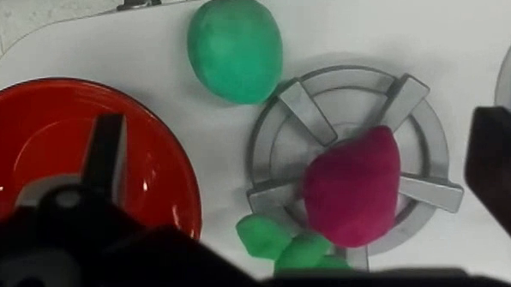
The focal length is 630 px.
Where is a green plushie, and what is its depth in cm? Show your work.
Pixel: (234, 38)
Edge pixels: (188, 50), (282, 50)
Size in the image = 282 − 188 = 94 px
Real size ≈ 6.4 cm
Depth = focal length × real size ÷ size in the image = 630 × 6.4 ÷ 94 = 42.9 cm
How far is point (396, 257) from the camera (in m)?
0.481
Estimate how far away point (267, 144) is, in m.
0.447
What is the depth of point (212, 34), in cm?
41.7
